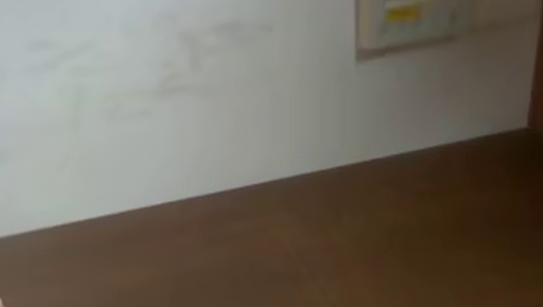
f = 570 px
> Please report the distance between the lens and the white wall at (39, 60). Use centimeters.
56.2 centimeters
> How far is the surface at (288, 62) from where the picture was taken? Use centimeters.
66.0 centimeters
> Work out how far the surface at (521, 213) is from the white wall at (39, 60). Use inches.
19.9 inches
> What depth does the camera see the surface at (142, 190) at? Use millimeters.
651 millimeters
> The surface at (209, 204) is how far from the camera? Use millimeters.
660 millimeters
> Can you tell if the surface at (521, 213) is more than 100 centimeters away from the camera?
no
